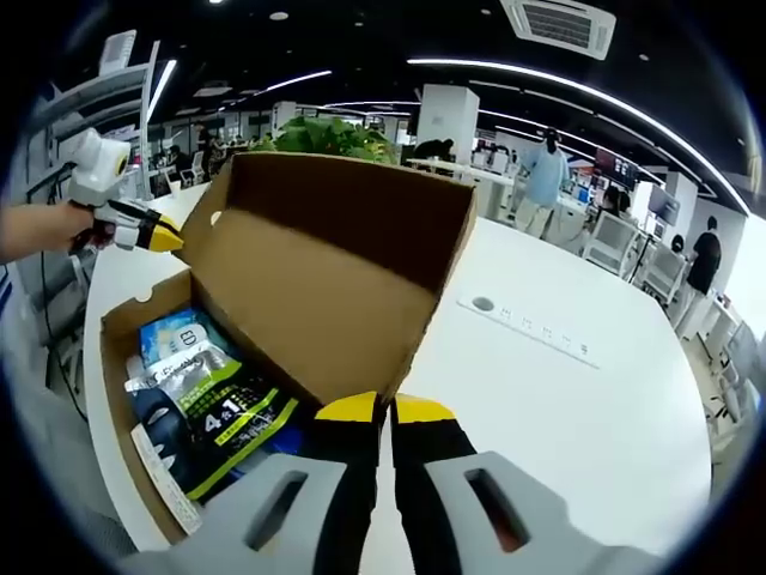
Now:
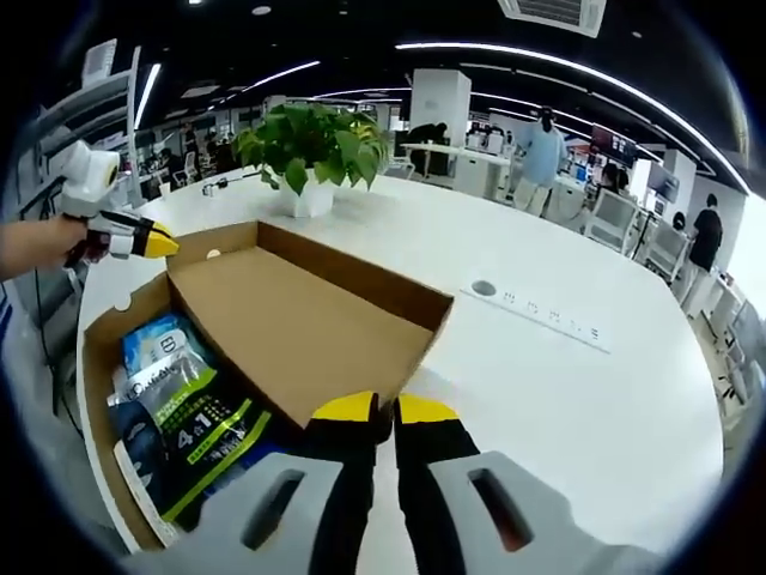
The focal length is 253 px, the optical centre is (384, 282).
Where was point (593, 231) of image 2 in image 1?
[591, 253]
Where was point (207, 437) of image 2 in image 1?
[235, 421]
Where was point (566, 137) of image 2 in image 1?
[570, 158]
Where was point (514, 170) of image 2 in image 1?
[517, 190]
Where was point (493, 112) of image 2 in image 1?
[499, 130]
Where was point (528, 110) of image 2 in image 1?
[534, 130]
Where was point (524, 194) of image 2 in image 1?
[526, 215]
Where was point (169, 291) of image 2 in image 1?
[191, 288]
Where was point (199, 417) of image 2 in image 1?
[226, 403]
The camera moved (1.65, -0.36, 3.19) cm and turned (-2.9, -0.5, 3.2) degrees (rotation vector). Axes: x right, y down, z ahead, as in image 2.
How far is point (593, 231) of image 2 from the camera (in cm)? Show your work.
Match in image 1: (591, 253)
Lens distortion: too large to triangulate
Depth by eye ≈ 166.4 cm
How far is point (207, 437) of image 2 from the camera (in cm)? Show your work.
Match in image 1: (235, 421)
Lens distortion: too large to triangulate
Depth by eye ≈ 11.1 cm
